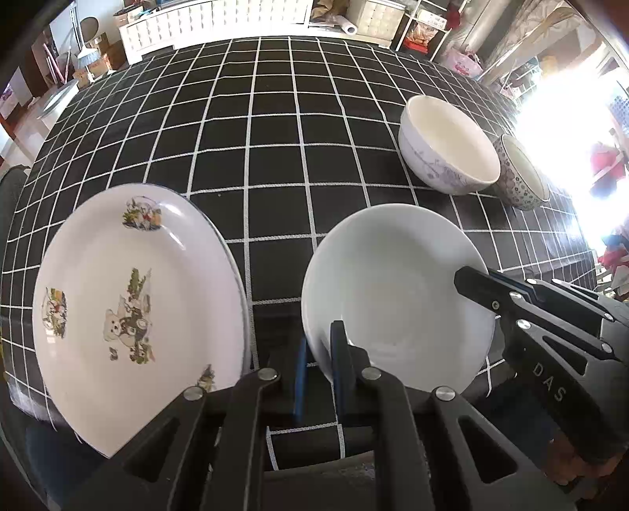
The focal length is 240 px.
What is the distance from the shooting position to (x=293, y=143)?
20.4 centimetres

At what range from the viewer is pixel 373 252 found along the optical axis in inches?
5.47

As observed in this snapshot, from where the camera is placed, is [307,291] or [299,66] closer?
[307,291]

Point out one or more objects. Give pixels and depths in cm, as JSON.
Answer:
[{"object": "plain white plate", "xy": [392, 291], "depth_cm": 14.8}]

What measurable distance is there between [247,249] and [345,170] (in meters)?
0.111

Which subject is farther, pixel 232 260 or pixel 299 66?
pixel 299 66

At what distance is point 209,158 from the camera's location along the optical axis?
18.7cm

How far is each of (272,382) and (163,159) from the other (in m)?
0.219

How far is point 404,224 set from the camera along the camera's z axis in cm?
13.3

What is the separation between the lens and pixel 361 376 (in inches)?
2.94

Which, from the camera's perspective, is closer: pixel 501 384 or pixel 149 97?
pixel 501 384

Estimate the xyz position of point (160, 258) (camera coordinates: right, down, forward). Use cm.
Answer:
(-10.3, -0.3, 13.4)

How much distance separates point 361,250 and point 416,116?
0.524 ft

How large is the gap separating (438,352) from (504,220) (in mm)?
214

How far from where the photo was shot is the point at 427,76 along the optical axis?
1.011ft

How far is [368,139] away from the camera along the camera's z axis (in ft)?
0.727

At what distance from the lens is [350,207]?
193 millimetres

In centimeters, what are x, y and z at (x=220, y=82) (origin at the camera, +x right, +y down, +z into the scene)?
(-12.1, -22.6, 22.0)
